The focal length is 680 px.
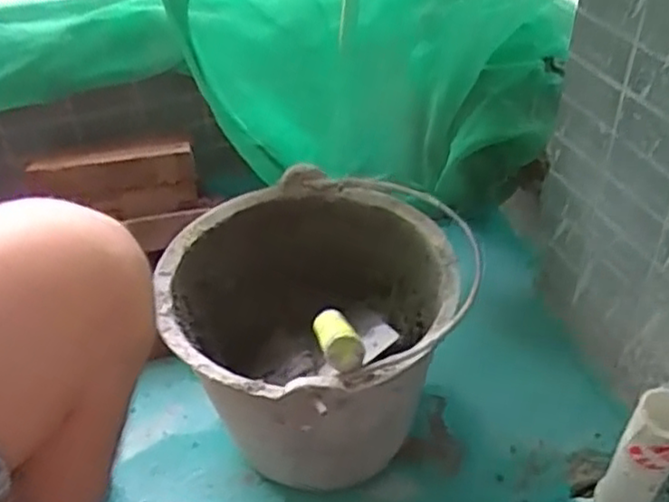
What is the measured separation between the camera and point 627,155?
69.9cm

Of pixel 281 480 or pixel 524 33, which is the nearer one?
pixel 281 480

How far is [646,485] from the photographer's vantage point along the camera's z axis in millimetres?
635

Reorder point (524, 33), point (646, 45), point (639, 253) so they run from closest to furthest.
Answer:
point (646, 45) < point (639, 253) < point (524, 33)

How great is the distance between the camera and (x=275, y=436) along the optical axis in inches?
27.12

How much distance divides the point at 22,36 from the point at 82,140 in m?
0.17

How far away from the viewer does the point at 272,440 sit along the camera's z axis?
705mm

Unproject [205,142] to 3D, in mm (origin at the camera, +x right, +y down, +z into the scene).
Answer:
(-216, -183, 1160)

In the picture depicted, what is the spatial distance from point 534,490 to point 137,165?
0.69 m

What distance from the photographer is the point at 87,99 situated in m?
1.04

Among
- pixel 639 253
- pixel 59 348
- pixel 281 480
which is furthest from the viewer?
pixel 281 480

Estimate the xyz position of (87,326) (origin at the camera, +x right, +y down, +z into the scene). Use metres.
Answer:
(-0.138, 0.043, 0.393)

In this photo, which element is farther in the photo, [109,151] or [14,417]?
[109,151]

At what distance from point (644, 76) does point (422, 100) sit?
1.143ft

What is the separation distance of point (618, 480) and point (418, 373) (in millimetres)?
233

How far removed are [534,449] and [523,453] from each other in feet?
0.05

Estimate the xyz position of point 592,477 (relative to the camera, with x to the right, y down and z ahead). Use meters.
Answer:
(0.305, 0.268, 0.781)

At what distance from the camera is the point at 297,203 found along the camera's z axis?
2.700 ft

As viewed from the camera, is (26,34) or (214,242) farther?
(26,34)

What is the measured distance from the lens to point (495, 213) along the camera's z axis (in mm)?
1003

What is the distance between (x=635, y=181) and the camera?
2.273 feet

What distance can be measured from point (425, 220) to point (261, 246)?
0.21m

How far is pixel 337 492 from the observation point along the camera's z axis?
2.652ft
